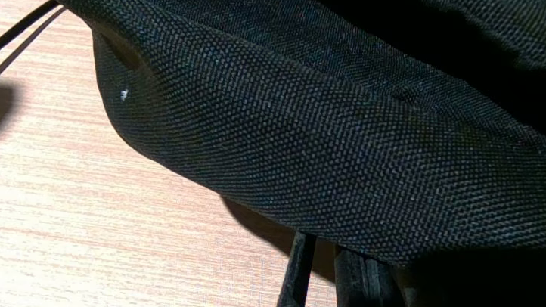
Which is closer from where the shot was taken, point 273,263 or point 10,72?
point 273,263

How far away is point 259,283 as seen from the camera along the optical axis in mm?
216

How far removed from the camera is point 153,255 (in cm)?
22.6

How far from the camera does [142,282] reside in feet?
0.721

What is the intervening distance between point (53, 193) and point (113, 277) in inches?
2.18

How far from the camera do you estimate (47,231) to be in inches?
9.23

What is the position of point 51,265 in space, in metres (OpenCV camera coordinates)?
(-0.099, 0.050, 0.226)

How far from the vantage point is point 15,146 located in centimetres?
26.1

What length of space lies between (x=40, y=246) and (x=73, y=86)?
0.306 ft

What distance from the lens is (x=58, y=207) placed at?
241 mm

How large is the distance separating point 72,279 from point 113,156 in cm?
6.4

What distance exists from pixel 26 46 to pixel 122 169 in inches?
4.20

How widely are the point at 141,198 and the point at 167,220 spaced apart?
18mm

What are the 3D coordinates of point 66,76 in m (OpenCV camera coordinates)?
(-0.114, -0.042, 0.285)

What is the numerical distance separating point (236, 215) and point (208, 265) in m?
0.027

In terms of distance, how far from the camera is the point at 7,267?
0.741 feet

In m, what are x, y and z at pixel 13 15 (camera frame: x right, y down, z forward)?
(-0.154, -0.082, 0.312)

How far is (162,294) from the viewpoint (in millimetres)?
216

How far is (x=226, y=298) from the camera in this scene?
214mm
